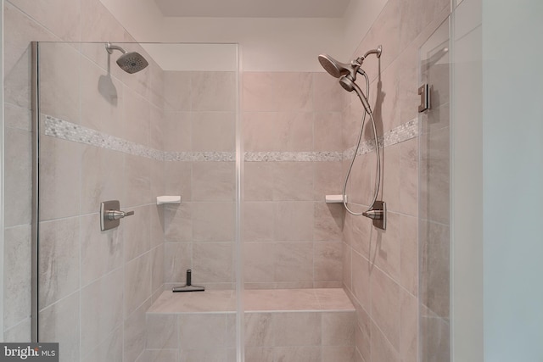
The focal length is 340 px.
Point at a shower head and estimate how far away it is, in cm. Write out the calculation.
Position in the image: (345, 67)
Opposite edges: (324, 69), (380, 56)
Apparent span = √((380 − 324)² + (69 − 56)²) = 57 px
Real span ≈ 36.1 cm
Depth = focal length × real span / apparent span = 340 × 36.1 / 57 = 215.3 cm
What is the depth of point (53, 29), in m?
1.405
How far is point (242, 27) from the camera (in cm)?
293.5
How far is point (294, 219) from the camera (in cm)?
297.8
